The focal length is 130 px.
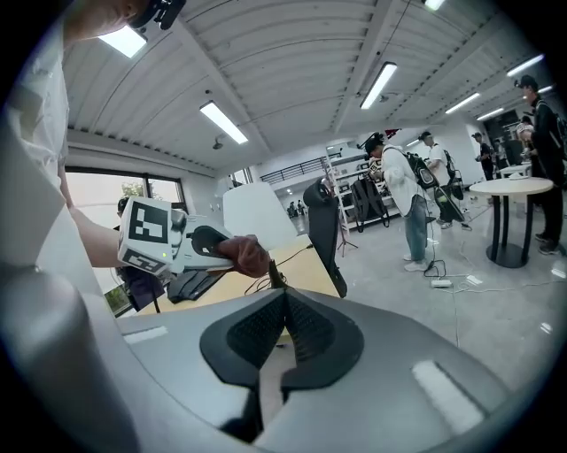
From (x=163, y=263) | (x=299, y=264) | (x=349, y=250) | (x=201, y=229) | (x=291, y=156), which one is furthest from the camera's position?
(x=291, y=156)

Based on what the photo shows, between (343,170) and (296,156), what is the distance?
201.6cm

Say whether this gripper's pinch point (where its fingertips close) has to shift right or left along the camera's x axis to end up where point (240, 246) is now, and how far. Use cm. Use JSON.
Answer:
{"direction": "left", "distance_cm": 6.9}

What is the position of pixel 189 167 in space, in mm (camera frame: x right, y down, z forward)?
(-2382, -1403, 2743)

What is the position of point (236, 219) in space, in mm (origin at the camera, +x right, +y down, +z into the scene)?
(-117, -10, 304)

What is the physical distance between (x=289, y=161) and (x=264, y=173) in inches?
40.10

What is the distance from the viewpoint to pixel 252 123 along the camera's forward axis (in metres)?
2.10

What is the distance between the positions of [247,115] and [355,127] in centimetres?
312.7

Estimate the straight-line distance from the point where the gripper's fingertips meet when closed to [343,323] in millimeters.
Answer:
60

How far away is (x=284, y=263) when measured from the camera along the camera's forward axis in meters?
0.69

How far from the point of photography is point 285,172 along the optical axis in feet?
15.40

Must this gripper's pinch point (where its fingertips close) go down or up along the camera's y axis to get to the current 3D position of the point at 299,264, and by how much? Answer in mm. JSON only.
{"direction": "down", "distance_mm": 142}

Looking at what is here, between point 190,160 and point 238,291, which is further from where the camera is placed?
point 190,160

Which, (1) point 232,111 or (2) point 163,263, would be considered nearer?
(2) point 163,263

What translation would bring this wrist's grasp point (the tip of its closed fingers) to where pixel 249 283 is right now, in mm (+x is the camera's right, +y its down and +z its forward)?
(-158, 218, 463)

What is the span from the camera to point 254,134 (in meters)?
2.48

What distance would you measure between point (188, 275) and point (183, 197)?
3085mm

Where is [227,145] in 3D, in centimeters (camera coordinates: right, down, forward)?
(-140.6, -190.5, 280.6)

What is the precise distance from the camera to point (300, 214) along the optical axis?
5022 mm

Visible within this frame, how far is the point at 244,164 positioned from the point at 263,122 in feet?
5.44

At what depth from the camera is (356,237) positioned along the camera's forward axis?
2.71 m

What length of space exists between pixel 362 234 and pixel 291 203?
2846 mm

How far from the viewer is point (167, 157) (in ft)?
6.89

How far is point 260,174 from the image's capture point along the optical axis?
4793 mm

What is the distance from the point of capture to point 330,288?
37.8 centimetres

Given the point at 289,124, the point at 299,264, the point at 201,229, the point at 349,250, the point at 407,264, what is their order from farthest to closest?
the point at 289,124
the point at 349,250
the point at 407,264
the point at 299,264
the point at 201,229

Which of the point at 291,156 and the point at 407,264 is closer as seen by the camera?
the point at 407,264
